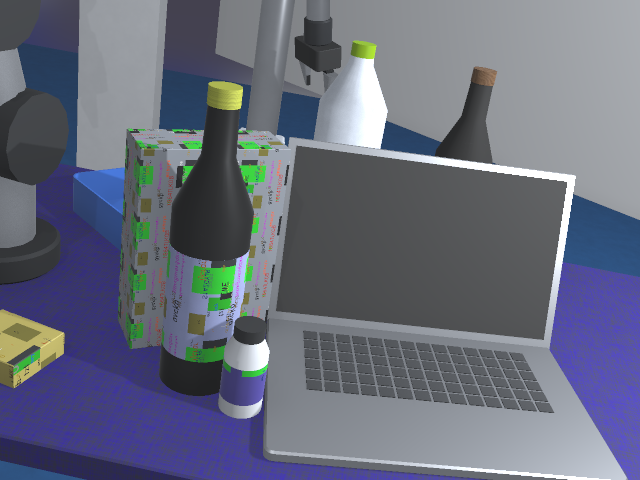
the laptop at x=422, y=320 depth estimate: 87 centimetres
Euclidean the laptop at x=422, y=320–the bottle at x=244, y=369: 28 centimetres
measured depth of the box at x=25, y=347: 71 centimetres
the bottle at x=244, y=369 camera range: 68 centimetres
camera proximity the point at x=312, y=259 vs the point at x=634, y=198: the point at x=312, y=259
